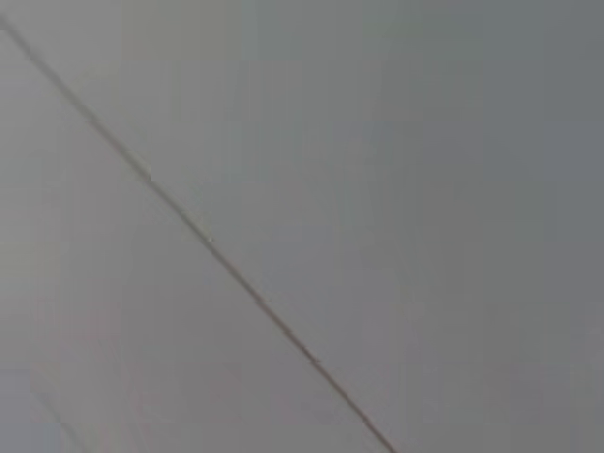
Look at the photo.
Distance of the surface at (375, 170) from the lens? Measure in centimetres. 44.4
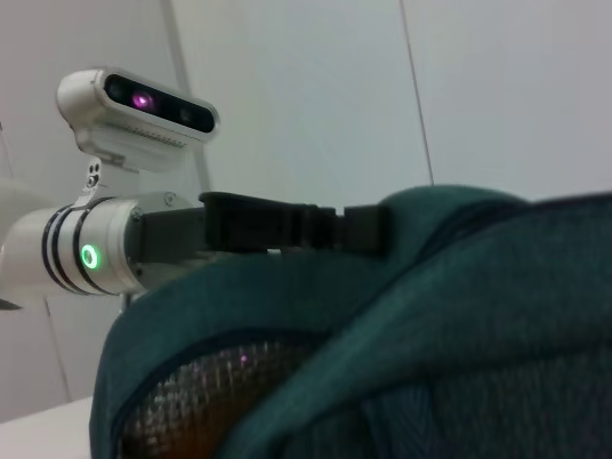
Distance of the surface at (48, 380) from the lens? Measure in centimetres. 123.7
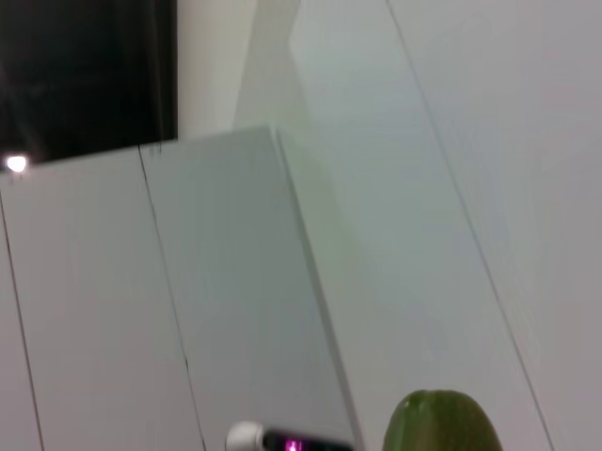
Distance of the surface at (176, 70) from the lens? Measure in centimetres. 233.9
